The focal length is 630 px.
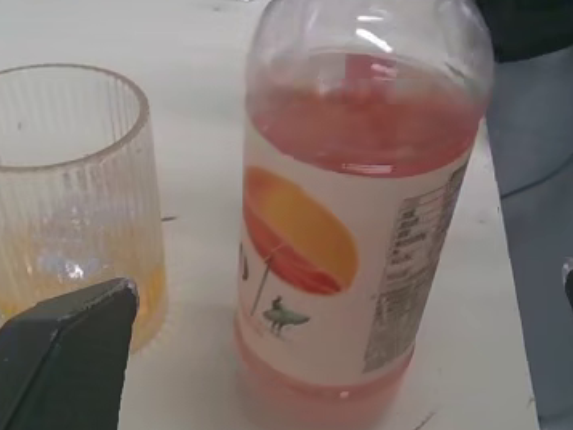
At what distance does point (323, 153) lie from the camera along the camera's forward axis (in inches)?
6.45

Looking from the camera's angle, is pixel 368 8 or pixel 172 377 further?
pixel 172 377

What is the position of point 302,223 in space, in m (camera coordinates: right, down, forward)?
(0.004, 0.002, 0.176)

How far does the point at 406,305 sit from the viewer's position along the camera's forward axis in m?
0.195

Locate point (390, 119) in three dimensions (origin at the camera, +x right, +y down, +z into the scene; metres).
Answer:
(0.026, -0.024, 0.159)

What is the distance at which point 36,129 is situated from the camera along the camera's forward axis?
0.770 ft

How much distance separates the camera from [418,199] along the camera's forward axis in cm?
16.9

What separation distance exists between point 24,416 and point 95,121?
0.636ft

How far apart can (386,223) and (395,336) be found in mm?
48

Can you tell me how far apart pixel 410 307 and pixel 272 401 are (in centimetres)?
6.9

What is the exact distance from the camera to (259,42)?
0.570 feet

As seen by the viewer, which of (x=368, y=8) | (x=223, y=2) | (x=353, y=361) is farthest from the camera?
(x=223, y=2)

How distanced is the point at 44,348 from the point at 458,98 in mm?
122

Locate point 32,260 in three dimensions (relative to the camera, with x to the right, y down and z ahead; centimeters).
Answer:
(-8.2, 1.5, 20.4)

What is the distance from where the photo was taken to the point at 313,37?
16.0 cm

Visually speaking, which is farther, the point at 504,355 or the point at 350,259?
the point at 504,355

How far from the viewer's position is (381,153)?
0.530 feet

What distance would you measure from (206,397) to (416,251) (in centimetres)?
10.3

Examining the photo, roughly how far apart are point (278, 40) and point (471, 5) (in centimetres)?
5.0

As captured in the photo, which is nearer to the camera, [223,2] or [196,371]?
[196,371]

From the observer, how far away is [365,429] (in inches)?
8.81

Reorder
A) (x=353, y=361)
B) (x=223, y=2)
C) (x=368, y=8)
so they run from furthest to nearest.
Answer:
(x=223, y=2), (x=353, y=361), (x=368, y=8)

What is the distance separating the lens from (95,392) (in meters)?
0.080
